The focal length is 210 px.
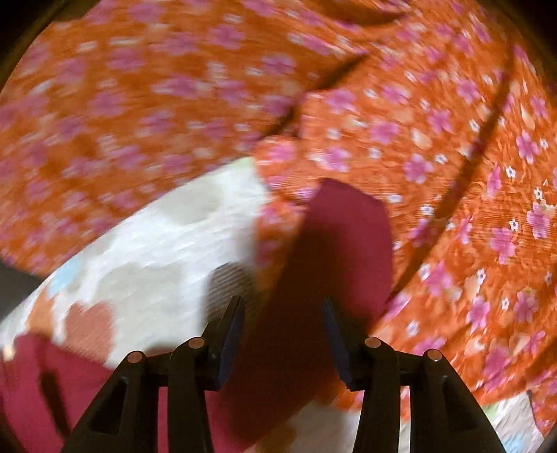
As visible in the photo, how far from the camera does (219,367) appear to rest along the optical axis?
0.067 meters

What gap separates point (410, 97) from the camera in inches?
6.11

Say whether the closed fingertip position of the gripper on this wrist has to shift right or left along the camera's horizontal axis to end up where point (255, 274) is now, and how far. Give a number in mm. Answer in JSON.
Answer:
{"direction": "left", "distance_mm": 22}

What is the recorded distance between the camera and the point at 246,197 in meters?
0.237

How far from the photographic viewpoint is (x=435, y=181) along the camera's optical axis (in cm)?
15.9

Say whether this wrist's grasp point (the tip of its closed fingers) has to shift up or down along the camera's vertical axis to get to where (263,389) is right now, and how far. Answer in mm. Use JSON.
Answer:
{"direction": "down", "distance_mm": 64}

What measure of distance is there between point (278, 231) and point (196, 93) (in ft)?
0.570

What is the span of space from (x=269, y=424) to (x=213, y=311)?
0.099m

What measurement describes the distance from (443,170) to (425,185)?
0.091ft

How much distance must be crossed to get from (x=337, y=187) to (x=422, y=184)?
8.6 centimetres

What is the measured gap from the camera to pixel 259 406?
12.2cm

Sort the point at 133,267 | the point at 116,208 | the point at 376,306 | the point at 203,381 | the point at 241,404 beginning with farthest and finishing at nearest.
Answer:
the point at 116,208 > the point at 133,267 > the point at 376,306 > the point at 241,404 > the point at 203,381

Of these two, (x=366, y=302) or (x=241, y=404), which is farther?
(x=366, y=302)

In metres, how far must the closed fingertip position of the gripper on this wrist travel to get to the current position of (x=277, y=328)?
0.033

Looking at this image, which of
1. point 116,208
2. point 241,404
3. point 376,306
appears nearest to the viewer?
point 241,404

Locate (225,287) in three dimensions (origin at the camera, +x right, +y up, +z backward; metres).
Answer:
(-0.046, -0.033, -0.173)

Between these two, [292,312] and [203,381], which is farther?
[292,312]

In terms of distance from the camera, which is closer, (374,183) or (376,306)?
(376,306)

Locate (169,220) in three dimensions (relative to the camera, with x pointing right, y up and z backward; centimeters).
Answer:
(-12.4, 3.0, -21.7)

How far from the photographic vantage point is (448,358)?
11.8 centimetres

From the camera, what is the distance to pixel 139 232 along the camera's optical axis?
0.680 ft

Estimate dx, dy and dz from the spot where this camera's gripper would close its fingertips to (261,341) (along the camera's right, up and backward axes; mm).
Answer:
(-14, -32, -18)

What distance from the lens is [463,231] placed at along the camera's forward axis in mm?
134

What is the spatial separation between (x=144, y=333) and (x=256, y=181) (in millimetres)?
205

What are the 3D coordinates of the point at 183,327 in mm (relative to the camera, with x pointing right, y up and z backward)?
(-77, -64, -151)

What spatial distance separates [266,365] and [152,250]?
157 millimetres

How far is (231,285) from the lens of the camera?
0.175m
